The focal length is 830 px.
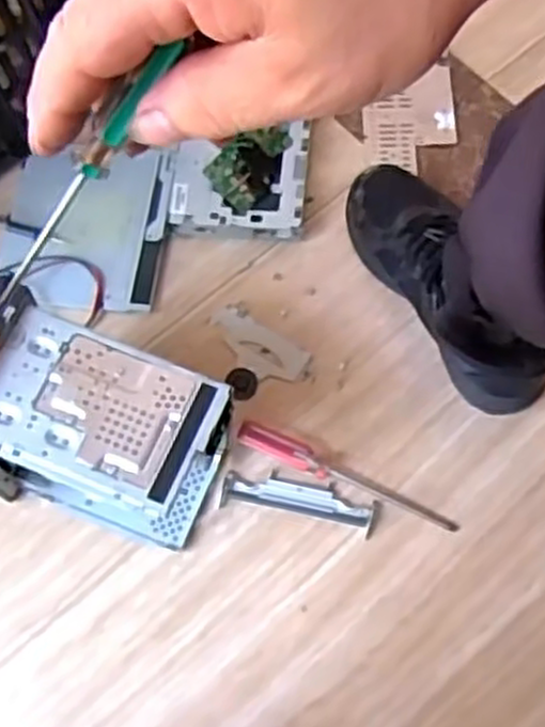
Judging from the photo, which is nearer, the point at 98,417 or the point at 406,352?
the point at 98,417

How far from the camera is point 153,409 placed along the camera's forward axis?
564mm

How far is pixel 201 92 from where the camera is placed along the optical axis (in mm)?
225

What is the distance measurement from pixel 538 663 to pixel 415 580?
0.114 meters

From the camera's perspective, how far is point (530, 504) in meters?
0.716

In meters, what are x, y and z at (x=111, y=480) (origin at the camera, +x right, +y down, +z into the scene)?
(-0.103, 0.075, 0.545)

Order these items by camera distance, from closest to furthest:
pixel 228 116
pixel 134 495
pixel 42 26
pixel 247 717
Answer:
pixel 228 116, pixel 134 495, pixel 247 717, pixel 42 26

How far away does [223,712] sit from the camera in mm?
675

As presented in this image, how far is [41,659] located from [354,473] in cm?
29.8

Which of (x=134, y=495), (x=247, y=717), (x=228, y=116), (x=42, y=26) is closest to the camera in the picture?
(x=228, y=116)

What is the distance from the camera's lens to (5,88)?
0.774 meters

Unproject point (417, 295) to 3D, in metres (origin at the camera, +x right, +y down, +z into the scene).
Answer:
(0.125, -0.059, 0.702)

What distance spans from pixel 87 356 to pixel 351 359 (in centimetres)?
27.3

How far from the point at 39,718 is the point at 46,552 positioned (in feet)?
0.423

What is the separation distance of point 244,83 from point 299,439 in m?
0.540

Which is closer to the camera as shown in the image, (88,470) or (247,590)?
(88,470)

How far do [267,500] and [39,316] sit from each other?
0.257 metres

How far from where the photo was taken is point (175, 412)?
1.848 ft

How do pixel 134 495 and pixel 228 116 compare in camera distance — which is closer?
pixel 228 116

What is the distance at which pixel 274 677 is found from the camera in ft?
2.224

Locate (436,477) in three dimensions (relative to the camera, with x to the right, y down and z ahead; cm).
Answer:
(14.3, 9.9, 71.9)

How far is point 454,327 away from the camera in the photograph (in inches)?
24.16

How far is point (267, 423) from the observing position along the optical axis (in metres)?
0.745
